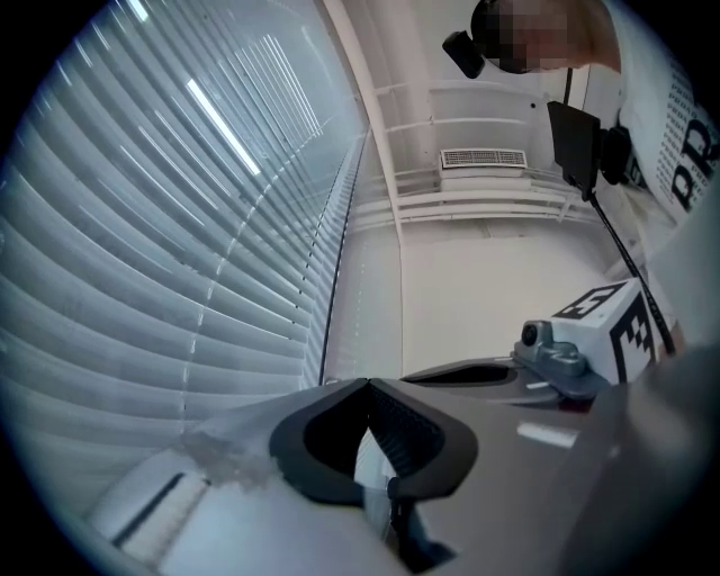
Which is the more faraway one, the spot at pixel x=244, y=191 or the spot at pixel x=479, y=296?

Looks like the spot at pixel x=479, y=296.

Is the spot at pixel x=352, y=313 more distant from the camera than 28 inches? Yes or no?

no

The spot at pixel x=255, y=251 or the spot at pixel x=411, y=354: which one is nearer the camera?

The spot at pixel x=255, y=251 is the nearer one.

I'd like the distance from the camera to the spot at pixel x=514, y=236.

About 67.1 inches.

